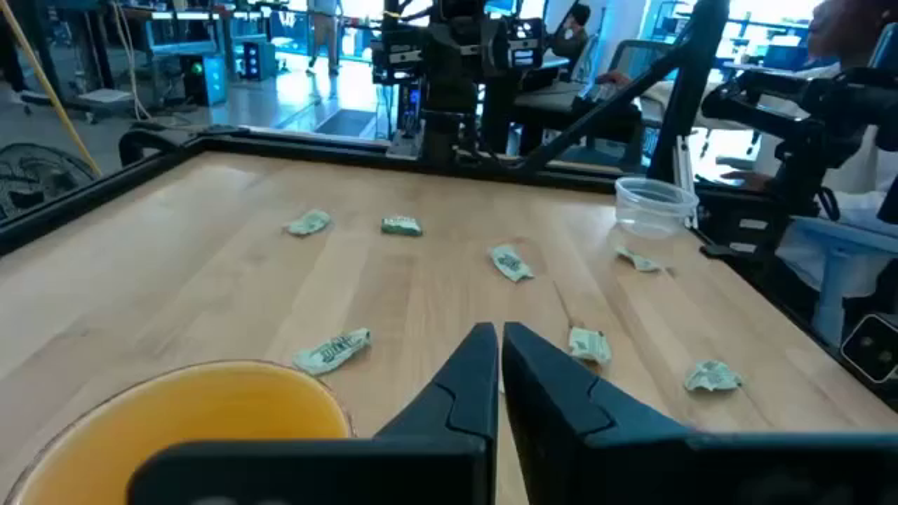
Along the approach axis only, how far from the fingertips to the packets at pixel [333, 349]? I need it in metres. 0.188 metres
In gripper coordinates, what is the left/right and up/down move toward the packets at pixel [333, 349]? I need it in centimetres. 9.7 centimetres left and 11.9 centimetres down
